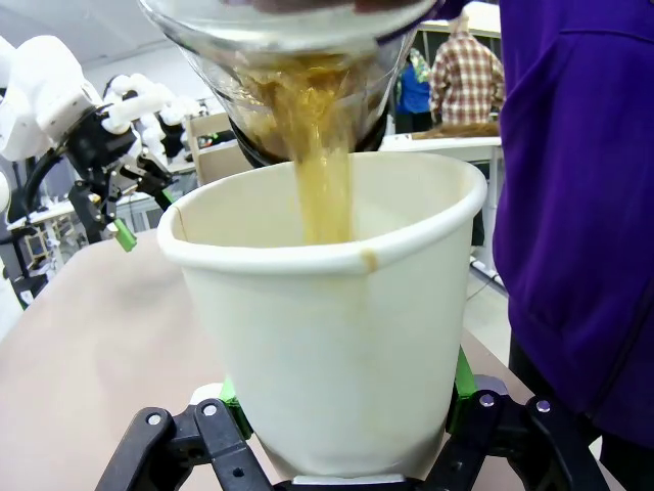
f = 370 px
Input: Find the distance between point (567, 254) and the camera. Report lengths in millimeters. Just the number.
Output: 223
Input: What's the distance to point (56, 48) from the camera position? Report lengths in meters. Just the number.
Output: 0.344
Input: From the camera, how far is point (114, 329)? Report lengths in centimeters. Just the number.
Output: 40.7
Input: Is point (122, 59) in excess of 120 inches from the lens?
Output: yep
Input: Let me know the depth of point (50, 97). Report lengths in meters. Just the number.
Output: 0.333
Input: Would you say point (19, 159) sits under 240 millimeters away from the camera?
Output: nope
